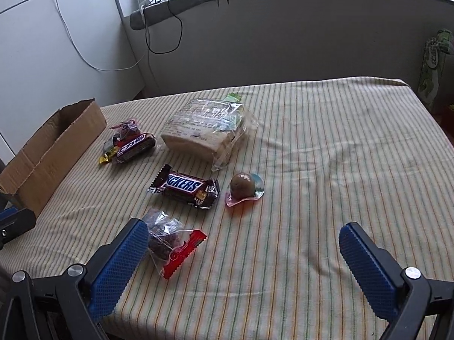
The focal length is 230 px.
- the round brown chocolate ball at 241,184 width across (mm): 25
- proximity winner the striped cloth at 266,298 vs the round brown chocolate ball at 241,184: striped cloth
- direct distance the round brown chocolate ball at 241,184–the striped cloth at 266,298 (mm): 113
